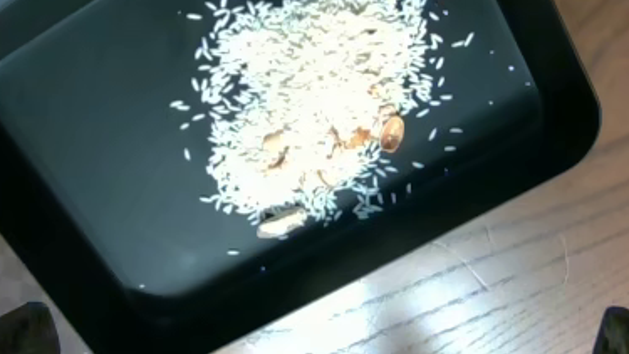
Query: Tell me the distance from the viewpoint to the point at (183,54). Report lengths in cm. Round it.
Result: 27 centimetres
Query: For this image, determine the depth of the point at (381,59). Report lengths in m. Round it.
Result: 0.27 metres
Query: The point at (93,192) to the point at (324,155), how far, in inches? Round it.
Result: 5 inches
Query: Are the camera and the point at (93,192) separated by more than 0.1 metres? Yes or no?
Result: Yes
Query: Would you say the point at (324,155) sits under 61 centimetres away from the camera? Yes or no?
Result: Yes
